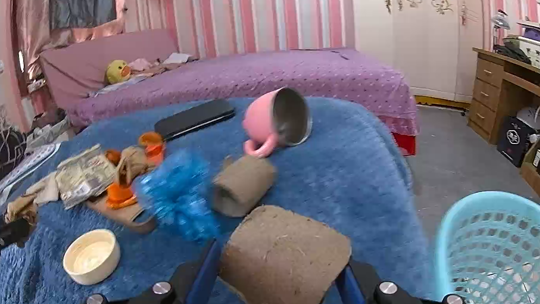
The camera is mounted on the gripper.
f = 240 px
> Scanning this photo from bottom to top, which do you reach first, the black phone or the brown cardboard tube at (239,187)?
The brown cardboard tube.
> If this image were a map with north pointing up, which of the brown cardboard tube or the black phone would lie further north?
The black phone.
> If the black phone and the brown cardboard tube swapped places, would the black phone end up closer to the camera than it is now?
Yes.
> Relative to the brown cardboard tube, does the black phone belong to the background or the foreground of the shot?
The background.
